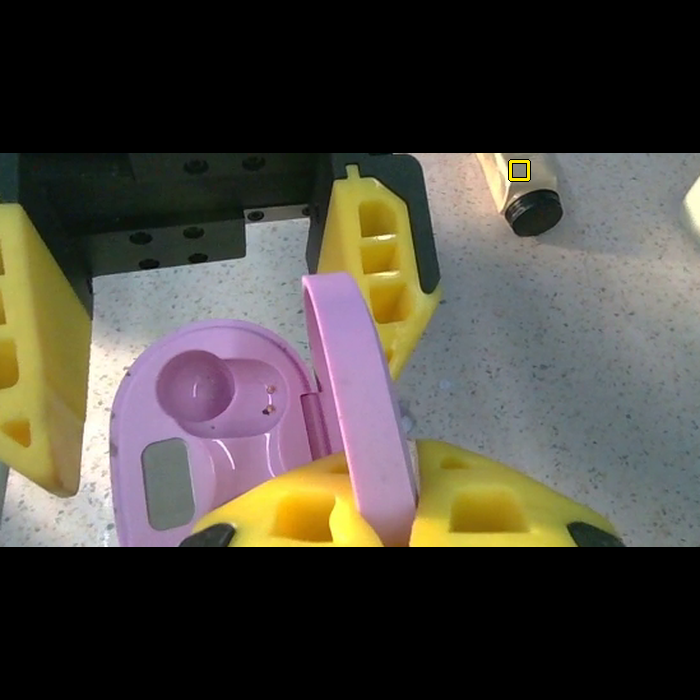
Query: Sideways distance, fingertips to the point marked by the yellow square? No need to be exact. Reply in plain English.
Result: I'd say 10 cm to the right.
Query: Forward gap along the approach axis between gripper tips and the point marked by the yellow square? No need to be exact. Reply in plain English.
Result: 32 cm or so.
